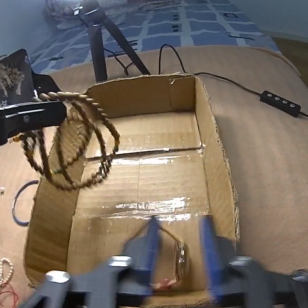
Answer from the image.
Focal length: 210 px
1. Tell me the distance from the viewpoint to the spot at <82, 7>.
249 mm
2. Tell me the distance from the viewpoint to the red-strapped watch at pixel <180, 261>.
173 mm
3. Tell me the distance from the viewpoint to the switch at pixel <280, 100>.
282 mm
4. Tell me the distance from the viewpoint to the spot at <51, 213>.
191 mm
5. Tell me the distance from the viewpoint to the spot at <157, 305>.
108 mm
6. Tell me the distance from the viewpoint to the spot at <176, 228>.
196 mm
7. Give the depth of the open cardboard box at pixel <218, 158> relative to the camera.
182 mm
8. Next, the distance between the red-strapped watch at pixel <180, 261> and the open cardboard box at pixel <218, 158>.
101 mm
